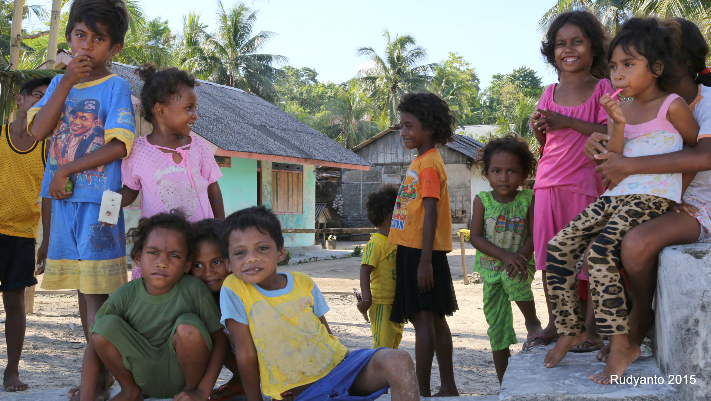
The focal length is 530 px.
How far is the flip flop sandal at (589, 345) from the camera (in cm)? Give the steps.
Edges: (569, 350), (603, 341)
Real size ≈ 17.5 cm
Size in the image = √((603 − 569)² + (350 − 341)²) = 35 px
Depth = focal length × real size ÷ size in the image = 530 × 17.5 ÷ 35 = 265.0 cm
